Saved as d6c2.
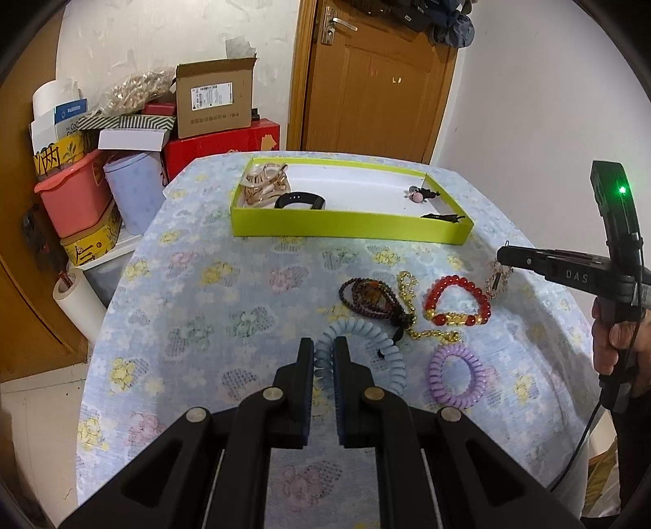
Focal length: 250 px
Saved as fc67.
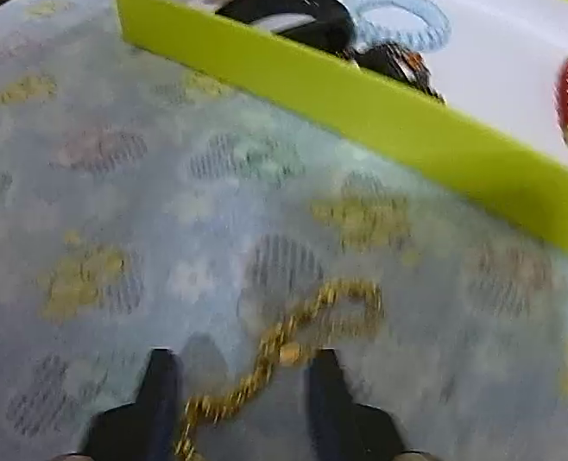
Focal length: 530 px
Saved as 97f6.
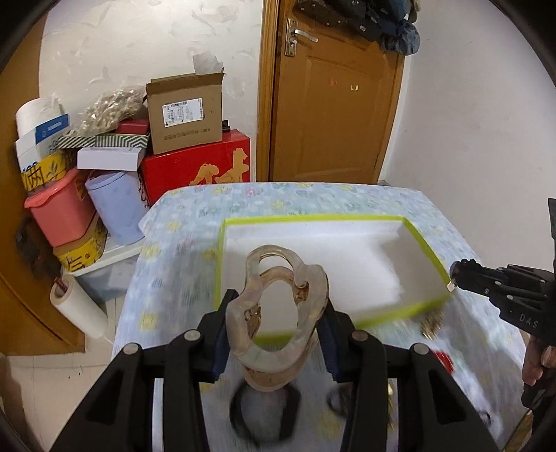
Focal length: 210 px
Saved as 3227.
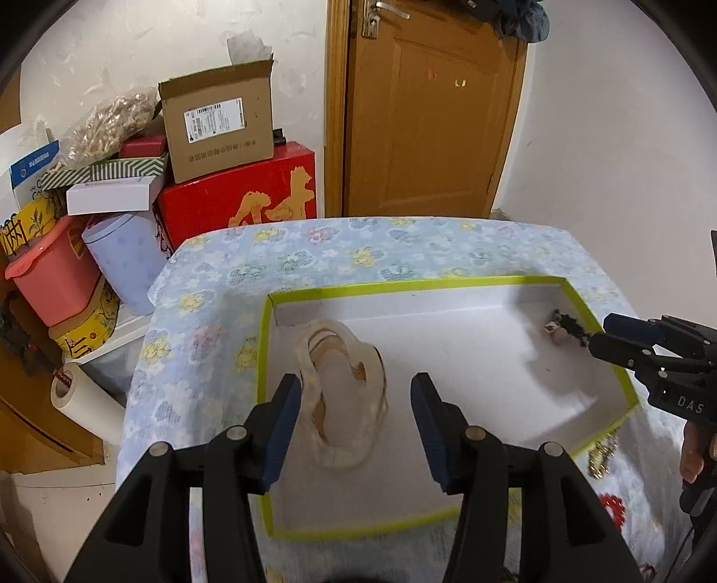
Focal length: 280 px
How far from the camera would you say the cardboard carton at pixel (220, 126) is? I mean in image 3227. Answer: 449mm.
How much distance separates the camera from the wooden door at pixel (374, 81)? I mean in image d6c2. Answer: 832mm.
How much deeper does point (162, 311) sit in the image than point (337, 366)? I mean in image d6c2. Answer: 73mm.
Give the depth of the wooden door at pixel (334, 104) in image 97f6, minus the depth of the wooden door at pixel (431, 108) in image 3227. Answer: 128mm.
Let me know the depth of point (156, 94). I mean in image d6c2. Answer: 431mm.
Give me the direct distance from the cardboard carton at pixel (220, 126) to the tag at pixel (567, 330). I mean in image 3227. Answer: 685mm.
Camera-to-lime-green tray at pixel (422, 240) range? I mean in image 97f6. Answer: 260mm.
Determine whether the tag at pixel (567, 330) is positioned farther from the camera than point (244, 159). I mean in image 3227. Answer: No.
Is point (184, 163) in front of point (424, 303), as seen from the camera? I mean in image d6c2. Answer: No.
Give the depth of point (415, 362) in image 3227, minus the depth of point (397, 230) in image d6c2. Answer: -68mm.
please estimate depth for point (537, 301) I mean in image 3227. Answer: 235mm.
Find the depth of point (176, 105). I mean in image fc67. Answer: 205mm.
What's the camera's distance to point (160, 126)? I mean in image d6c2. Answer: 496mm.
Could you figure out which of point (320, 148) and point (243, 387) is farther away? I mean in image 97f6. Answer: Point (320, 148).
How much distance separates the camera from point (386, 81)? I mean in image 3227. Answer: 617mm.
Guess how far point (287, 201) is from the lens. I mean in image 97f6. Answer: 362mm.
